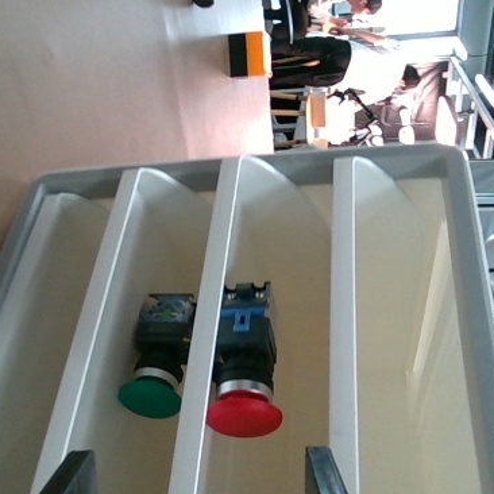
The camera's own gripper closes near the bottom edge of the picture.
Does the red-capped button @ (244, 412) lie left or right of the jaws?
Right.

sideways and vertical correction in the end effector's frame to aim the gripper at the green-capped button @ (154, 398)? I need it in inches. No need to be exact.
Shift 2 in to the left and 1 in down.

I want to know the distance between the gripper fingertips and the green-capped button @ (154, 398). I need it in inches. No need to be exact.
The green-capped button @ (154, 398) is 6 in away.

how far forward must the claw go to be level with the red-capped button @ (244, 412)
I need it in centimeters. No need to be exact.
That'd be 8 cm.

